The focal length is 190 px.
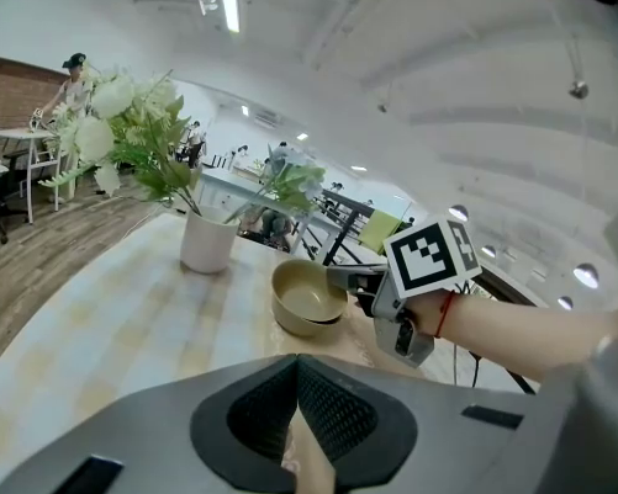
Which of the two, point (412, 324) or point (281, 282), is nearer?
point (412, 324)

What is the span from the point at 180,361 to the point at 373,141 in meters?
4.565

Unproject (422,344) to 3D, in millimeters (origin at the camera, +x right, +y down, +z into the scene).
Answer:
(140, 114, 191)

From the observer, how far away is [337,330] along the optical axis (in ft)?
0.973

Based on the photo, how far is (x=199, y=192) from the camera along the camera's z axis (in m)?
1.126

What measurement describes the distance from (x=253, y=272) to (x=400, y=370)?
0.321 metres

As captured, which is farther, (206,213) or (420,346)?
(206,213)

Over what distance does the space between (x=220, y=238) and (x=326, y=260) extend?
5.117 feet

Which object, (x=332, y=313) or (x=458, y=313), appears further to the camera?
(x=332, y=313)

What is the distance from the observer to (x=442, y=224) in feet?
0.498

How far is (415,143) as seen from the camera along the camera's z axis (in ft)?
12.023

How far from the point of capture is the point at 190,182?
0.684ft

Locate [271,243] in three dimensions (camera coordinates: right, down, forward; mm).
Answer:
(-458, -50, 2280)

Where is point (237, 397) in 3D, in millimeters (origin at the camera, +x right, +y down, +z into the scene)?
(-26, 56, 53)

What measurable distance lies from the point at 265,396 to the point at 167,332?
15.3 cm

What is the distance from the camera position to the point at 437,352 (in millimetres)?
387

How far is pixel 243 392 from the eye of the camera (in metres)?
0.057

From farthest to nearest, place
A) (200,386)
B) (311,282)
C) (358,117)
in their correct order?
1. (358,117)
2. (311,282)
3. (200,386)

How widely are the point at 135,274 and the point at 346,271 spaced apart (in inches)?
11.30

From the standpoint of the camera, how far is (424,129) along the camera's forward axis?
3.394 metres

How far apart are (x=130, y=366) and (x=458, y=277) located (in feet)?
0.958

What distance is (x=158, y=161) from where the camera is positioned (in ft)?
0.537

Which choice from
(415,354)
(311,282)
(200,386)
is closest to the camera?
(200,386)
